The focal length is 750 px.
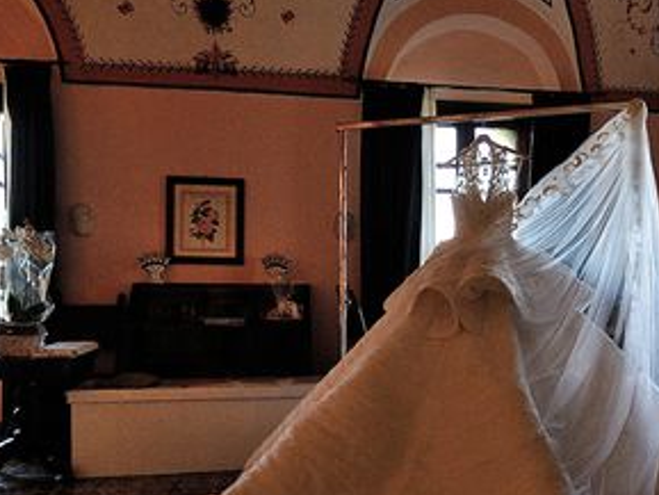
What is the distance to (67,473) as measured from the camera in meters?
4.79

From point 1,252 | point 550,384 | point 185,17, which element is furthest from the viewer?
point 185,17

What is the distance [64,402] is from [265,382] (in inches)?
50.4

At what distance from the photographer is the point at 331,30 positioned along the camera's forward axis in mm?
6357

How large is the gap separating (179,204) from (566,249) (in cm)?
419

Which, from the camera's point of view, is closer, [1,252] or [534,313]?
[534,313]

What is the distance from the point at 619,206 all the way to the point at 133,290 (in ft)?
13.8

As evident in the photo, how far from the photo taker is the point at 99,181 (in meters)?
6.38

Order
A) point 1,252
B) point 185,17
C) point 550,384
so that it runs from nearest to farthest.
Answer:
point 550,384 → point 1,252 → point 185,17

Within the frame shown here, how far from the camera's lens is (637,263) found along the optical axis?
9.15ft

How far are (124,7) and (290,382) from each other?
3.20 metres

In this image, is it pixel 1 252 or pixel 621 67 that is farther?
pixel 621 67

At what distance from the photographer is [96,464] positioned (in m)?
4.87

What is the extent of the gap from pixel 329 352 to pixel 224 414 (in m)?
1.55

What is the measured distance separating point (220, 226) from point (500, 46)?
121 inches

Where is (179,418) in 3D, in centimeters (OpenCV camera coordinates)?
(-96, 112, 499)

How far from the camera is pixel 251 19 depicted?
6.30m

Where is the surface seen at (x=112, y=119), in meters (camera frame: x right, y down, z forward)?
(-1.69, -0.99, 6.39)

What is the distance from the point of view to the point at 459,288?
7.91 ft

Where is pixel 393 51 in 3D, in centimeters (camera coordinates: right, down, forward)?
(58, -169, 670)

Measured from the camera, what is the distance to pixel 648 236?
2832 mm

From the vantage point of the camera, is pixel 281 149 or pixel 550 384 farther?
pixel 281 149

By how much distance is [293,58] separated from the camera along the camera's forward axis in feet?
21.1
